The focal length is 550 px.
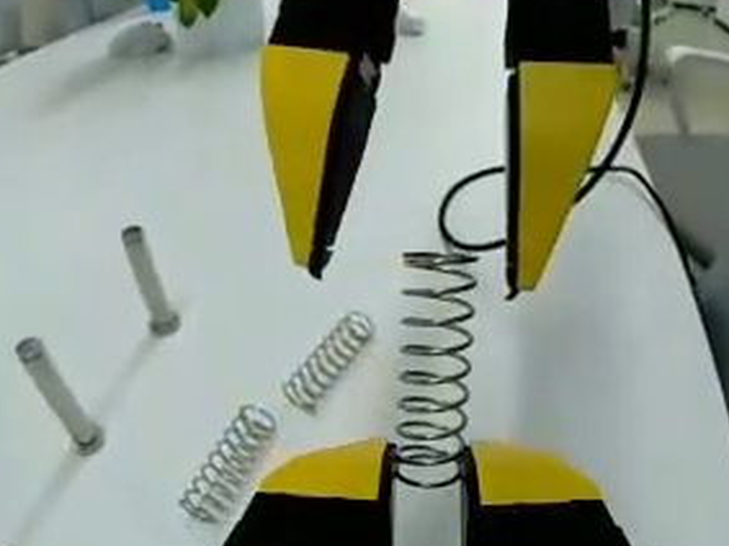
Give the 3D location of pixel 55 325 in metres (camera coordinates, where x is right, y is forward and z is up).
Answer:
(-0.176, 0.273, -0.035)

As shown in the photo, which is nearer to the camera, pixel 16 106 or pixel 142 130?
pixel 142 130

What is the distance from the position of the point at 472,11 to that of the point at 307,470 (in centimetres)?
92.1

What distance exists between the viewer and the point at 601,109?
9.6cm

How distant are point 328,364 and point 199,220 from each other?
0.172 metres

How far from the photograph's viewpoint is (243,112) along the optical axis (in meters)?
0.514

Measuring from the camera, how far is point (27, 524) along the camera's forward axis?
17.5cm

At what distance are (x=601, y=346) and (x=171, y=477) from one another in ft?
0.631

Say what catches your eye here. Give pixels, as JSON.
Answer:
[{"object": "spring", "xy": [431, 364]}]

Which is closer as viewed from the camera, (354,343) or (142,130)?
(354,343)

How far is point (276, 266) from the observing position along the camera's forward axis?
0.996ft

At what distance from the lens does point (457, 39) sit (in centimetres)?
68.1

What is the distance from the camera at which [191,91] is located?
0.593m

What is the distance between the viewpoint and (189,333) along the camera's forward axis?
26.4 centimetres

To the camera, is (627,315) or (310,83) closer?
(310,83)

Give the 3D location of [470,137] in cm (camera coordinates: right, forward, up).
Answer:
(8.4, 41.8, 10.8)

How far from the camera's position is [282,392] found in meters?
0.230

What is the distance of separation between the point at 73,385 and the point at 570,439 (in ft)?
0.739
